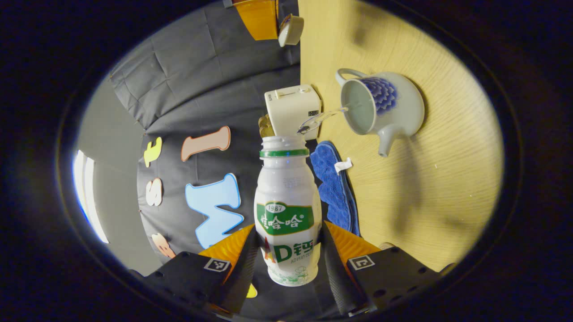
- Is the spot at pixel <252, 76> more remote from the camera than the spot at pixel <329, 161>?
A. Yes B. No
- A.
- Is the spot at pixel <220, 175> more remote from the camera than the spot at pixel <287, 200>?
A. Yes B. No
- A.
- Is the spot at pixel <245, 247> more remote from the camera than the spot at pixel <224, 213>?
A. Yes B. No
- B.
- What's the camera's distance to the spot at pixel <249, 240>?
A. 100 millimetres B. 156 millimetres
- A.
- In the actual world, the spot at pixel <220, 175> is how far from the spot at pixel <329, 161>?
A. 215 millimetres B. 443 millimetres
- B.
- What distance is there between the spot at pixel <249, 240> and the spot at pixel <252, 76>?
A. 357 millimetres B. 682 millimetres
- B.
